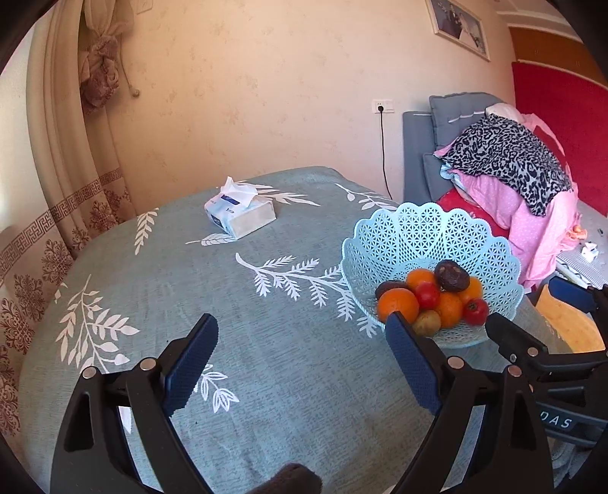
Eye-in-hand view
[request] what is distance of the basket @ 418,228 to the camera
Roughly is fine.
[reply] It's roughly 30 cm from the lens.
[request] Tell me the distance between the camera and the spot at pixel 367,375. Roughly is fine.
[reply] 18 cm or so.
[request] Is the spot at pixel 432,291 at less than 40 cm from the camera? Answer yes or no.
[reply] yes
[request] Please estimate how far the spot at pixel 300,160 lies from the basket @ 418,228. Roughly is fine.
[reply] Straight line: 104 cm.
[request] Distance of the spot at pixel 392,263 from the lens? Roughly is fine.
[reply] 29 cm or so.
